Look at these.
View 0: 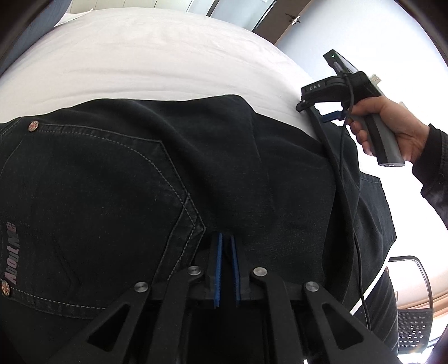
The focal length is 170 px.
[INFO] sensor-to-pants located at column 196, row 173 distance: 5.1 inches
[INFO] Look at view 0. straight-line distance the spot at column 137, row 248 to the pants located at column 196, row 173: 2.7 inches
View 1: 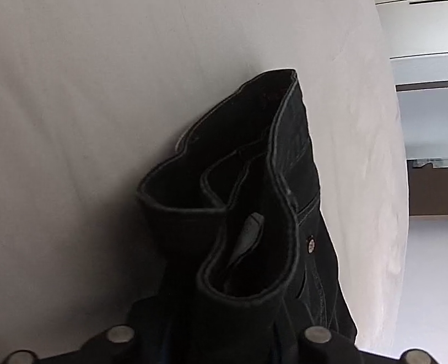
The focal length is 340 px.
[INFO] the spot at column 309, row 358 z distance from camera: 3.0 inches
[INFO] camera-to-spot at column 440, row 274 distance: 70.7 inches
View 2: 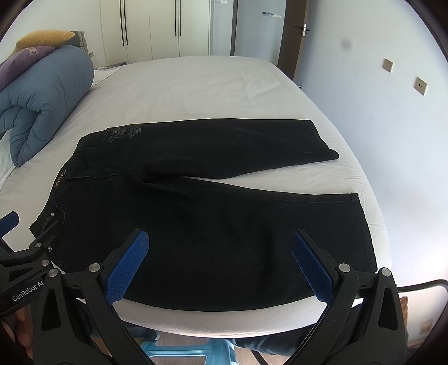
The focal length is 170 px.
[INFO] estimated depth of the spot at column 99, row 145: 22.6 inches
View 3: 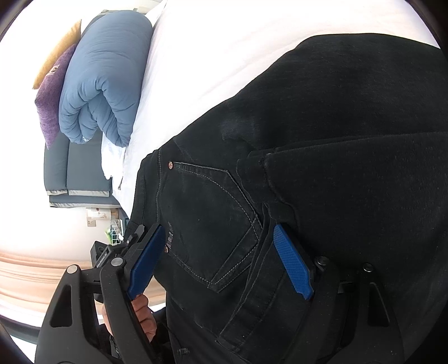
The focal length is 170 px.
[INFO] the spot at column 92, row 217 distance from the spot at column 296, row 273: 83.3 inches
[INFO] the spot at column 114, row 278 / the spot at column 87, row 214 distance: 81.3 inches
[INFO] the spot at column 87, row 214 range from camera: 58.5 inches
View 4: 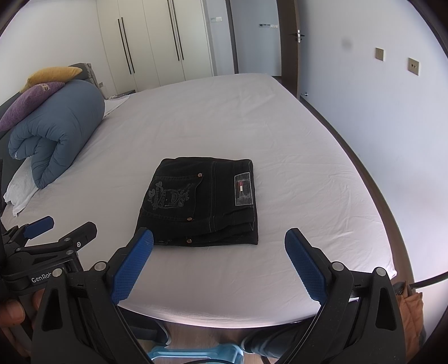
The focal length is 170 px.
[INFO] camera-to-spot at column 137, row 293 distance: 9.1 inches
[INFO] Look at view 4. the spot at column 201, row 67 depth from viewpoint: 85.3 inches
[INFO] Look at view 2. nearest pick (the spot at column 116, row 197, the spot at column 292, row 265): The spot at column 292, row 265
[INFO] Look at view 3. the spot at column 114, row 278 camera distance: 2.2 inches
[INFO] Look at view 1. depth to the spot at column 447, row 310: 62.5 inches
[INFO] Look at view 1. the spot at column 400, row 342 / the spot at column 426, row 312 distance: 10.1 inches
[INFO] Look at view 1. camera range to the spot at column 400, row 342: 61.9 inches
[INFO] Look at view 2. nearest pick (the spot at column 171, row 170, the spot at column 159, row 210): The spot at column 159, row 210
